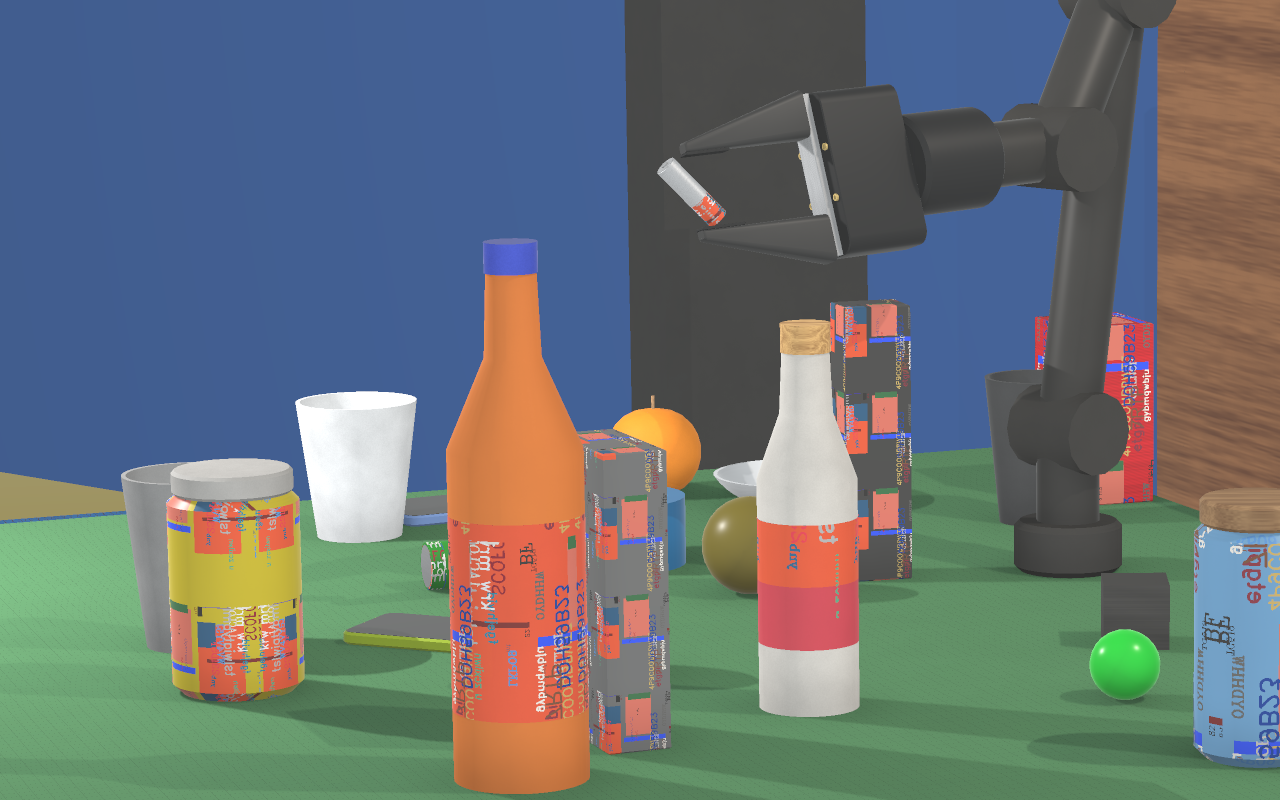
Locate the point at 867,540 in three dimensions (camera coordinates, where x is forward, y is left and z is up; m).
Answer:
(2.777, -0.157, -0.097)

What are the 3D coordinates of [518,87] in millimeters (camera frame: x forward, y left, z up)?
(6499, 196, 504)

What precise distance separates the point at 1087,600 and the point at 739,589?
234mm

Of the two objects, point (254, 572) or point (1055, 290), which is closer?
point (254, 572)

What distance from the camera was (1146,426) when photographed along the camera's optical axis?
3.06 metres

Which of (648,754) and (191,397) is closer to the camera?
(648,754)

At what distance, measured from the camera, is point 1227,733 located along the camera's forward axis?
2.24 m

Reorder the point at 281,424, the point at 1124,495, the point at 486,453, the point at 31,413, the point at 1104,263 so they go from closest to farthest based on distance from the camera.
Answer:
the point at 486,453
the point at 1104,263
the point at 1124,495
the point at 281,424
the point at 31,413

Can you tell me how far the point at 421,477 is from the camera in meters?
6.77

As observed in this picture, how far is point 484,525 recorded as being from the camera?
2.19 m

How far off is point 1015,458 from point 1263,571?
2.455 ft

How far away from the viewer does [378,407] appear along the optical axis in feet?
9.88

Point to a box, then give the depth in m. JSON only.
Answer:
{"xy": [627, 592], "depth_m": 2.288}

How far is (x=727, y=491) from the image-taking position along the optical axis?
314.2 centimetres

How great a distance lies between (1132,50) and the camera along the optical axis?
9.073 ft

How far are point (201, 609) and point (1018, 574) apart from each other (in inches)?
25.10

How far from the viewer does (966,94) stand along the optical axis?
5.88 metres

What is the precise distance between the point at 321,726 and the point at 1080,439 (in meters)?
0.64

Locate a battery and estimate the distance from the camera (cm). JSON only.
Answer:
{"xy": [691, 192], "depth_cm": 256.5}
